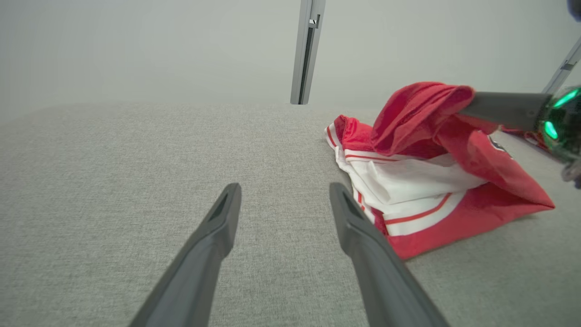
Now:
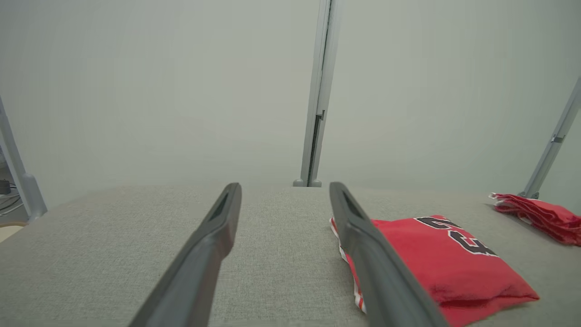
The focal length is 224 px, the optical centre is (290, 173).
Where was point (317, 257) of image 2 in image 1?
[310, 168]
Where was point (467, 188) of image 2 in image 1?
hidden
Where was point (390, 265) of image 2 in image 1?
on the gripper
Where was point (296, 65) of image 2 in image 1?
out of view
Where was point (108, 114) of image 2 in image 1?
[55, 23]
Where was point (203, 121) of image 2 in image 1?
[172, 30]
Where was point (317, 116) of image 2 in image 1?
[311, 27]
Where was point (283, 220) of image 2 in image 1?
[270, 132]
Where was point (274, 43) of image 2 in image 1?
out of view
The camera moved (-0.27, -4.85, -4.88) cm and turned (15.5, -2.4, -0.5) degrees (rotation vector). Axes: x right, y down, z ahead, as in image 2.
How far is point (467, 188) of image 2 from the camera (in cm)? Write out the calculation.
In image 1: hidden, so can't triangulate
Depth by eye ≈ 92.6 cm
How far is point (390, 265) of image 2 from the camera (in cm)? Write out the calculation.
In image 1: it moves with the camera, so can't triangulate
Depth by eye ≈ 6.3 cm
